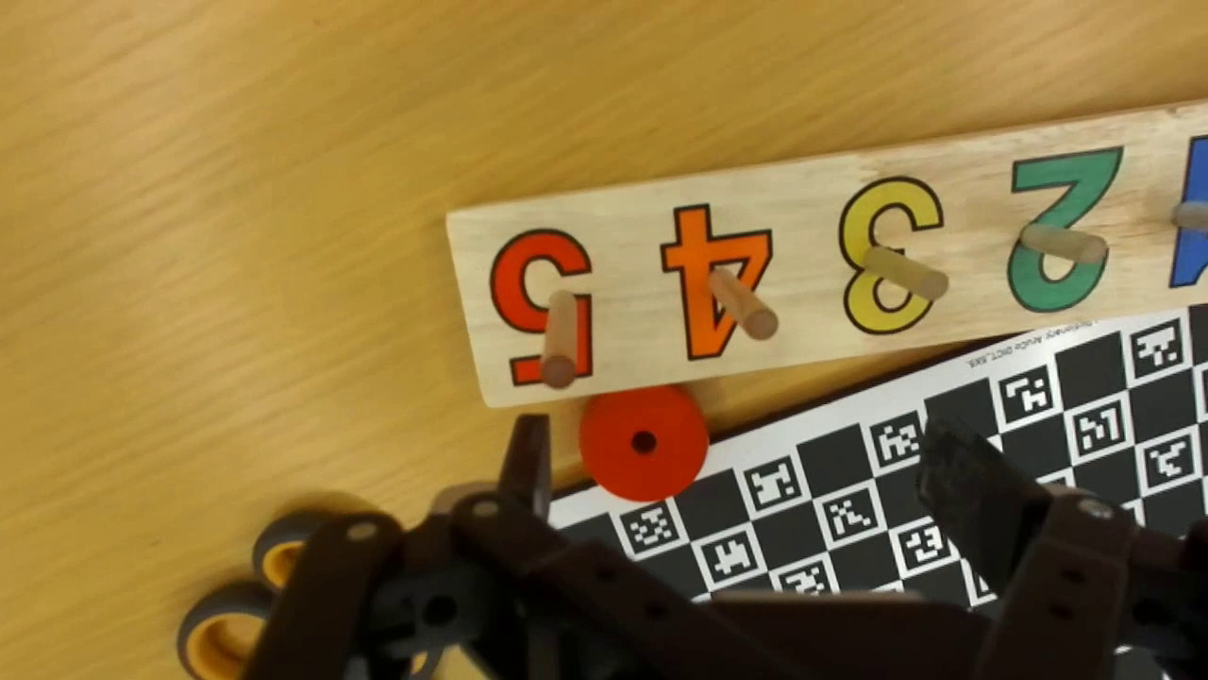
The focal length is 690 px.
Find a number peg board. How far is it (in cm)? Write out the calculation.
Location: (810, 264)
Opposite edges: (825, 156), (854, 356)
Size in pixels = sqrt((854 - 825)**2 + (356 - 156)**2) = 202 px
True size ~ 5.4 cm
Distance from the camera = focal length * true size / size in pixels = 690 * 5.4 / 202 = 18.4 cm
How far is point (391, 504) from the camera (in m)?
0.210
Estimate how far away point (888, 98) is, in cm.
17.9
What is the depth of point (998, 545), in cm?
12.9
